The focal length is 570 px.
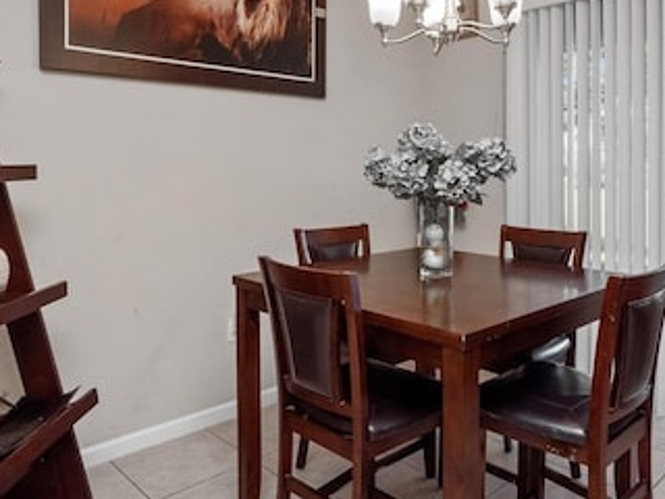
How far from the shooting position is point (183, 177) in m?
2.78

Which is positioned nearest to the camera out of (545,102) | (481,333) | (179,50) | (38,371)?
(481,333)

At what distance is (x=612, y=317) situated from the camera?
4.38ft

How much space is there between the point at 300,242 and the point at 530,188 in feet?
5.22

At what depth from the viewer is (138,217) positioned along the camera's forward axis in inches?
105

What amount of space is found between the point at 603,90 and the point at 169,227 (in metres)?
2.33

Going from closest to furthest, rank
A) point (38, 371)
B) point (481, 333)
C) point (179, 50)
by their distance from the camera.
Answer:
1. point (481, 333)
2. point (38, 371)
3. point (179, 50)

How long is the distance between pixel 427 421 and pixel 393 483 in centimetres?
87

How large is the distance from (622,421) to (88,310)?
2.09m

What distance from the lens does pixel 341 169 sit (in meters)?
3.40

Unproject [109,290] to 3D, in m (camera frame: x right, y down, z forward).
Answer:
(-0.95, 0.15, 2.64)

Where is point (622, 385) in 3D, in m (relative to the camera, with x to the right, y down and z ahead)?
(0.75, 0.34, 1.47)

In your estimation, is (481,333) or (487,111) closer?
(481,333)

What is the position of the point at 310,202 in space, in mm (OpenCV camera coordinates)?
(-111, -288, 3287)

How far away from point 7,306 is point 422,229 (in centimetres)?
133

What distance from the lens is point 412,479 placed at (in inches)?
96.6

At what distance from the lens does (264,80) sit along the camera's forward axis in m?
2.95

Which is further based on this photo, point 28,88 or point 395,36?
point 395,36

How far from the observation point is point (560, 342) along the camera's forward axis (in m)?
2.20

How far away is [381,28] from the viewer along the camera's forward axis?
1905 millimetres

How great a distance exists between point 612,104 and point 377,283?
1.81m

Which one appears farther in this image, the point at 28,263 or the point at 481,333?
the point at 28,263

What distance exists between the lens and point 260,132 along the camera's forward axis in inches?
119
